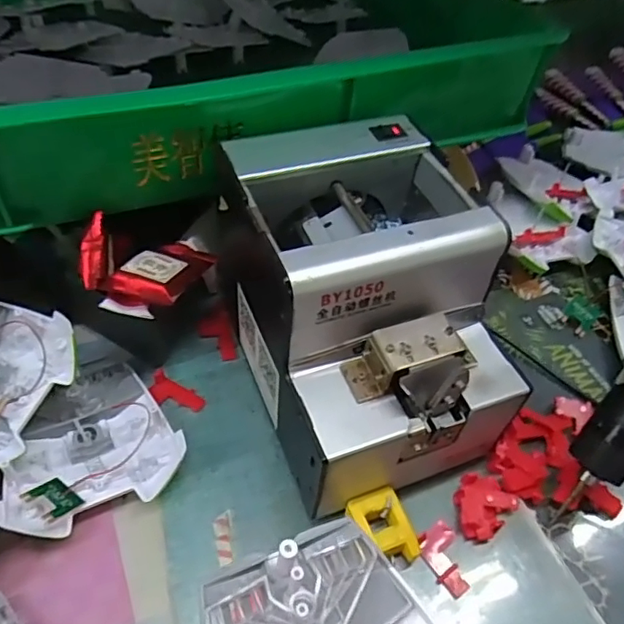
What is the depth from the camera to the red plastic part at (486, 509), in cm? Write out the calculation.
Edge pixels: (498, 482), (459, 528)
Actual size across the line of sight ≈ 3.6 cm
Size in pixels = √((498 − 459)² + (528 − 482)²) = 60 px
Focal length ≈ 560 px
Distance = focal length × actual size / size in pixels = 560 × 3.6 / 60 = 33.6 cm
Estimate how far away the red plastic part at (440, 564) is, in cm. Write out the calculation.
Edge pixels: (436, 522), (457, 598)
Actual size across the line of sight ≈ 4.5 cm
Size in pixels = √((457 − 436)² + (598 − 522)²) = 79 px
Distance = focal length × actual size / size in pixels = 560 × 4.5 / 79 = 31.9 cm
